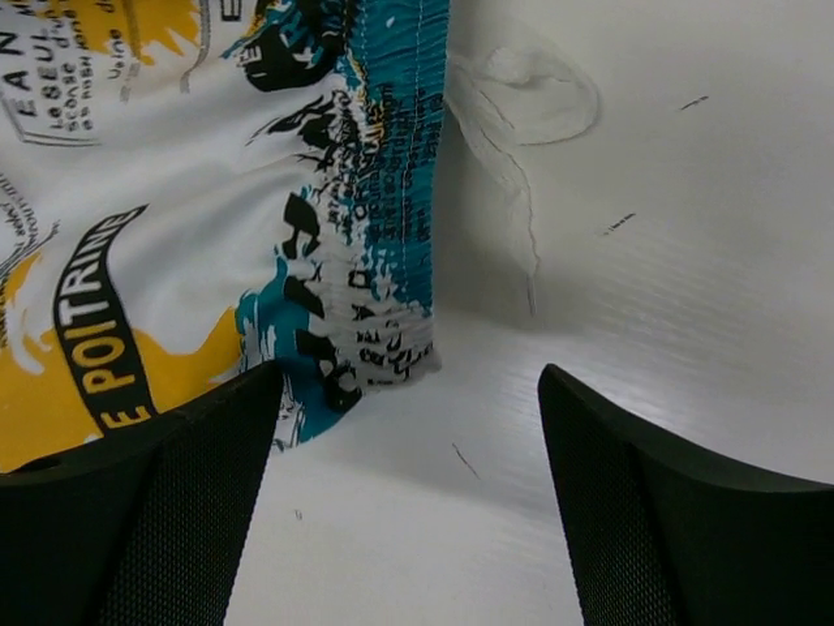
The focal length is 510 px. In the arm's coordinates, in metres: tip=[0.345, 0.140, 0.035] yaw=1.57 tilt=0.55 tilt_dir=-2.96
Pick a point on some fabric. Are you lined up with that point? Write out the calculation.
Fabric: at (218, 162)
Where the gripper would land: (408, 375)
Error right in the picture ≈ -0.050 m
Error up in the picture ≈ 0.059 m
Picture right, in the arm's axes = (cos(yaw), sin(yaw)) = (cos(1.57), sin(1.57)) = (0.001, 1.000)
Picture up, in the arm's axes = (-sin(yaw), cos(yaw)) = (-1.000, 0.001)
Move = error right × picture right + error up × picture up = -0.050 × (0.001, 1.000) + 0.059 × (-1.000, 0.001) = (-0.059, -0.050) m
Goal = tip + move = (0.345, 0.140) + (-0.059, -0.050) = (0.286, 0.090) m
Distance to move = √((-0.059)² + (-0.050)²) = 0.077 m
Lined up (within 0.02 m)? 0.077 ≥ 0.02, so no
